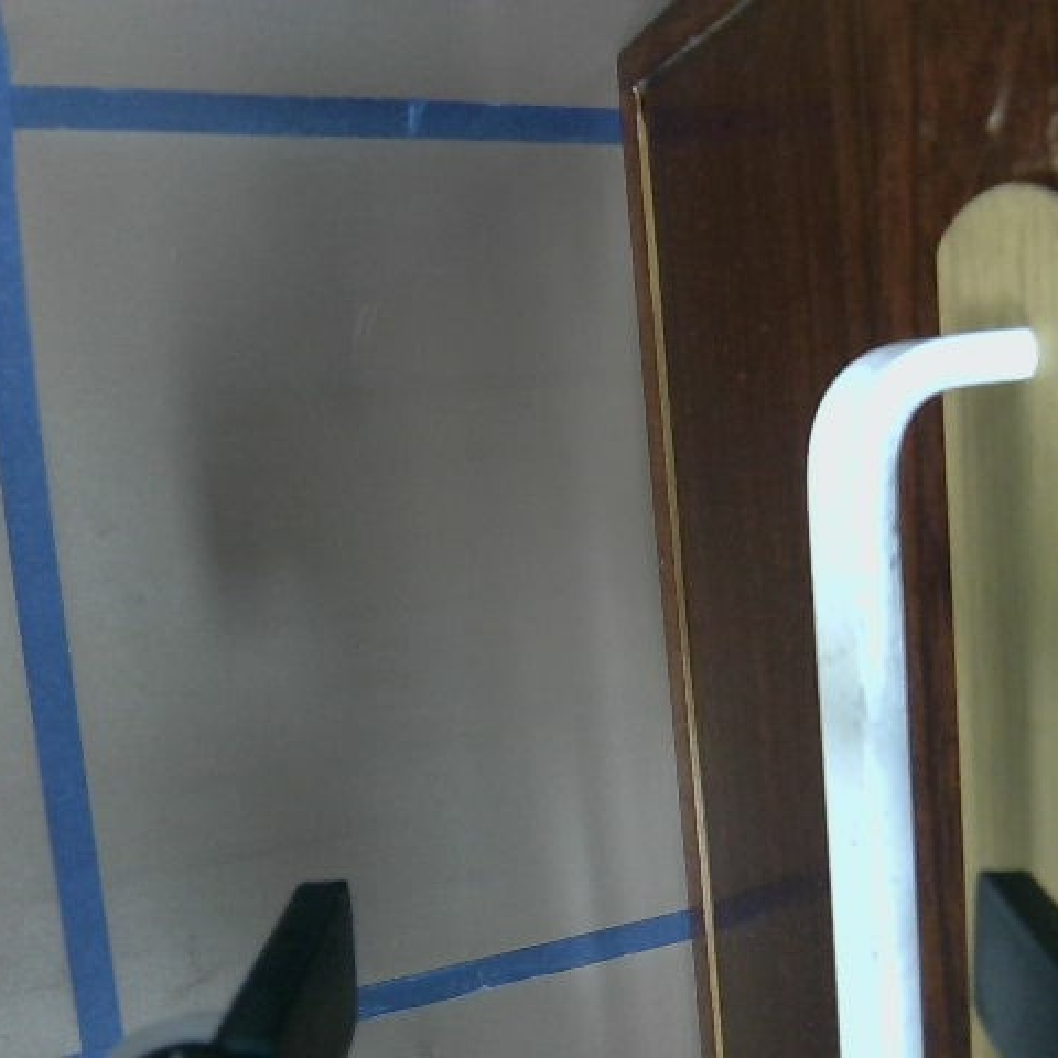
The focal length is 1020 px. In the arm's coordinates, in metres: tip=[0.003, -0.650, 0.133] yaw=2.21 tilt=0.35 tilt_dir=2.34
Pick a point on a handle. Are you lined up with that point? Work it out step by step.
Handle: pixel (862, 706)
Going straight down, the gripper lands at: (460, 708)
Offset right in the image ~ 0.024 m
Offset up in the image ~ 0.034 m
Image right, in the arm's axes = (cos(yaw), sin(yaw)) = (cos(2.21), sin(2.21)) = (-0.597, 0.803)
Image up, in the arm's axes = (-sin(yaw), cos(yaw)) = (-0.803, -0.597)
Move = offset right * image right + offset up * image up = 0.024 * (-0.597, 0.803) + 0.034 * (-0.803, -0.597) = (-0.042, -0.001) m
New position = tip + move = (0.003, -0.650) + (-0.042, -0.001) = (-0.039, -0.651) m
Length of the move = sqrt((-0.042)**2 + (-0.001)**2) = 0.042 m
Lined up (within 0.02 m)? 0.042 >= 0.02, so no
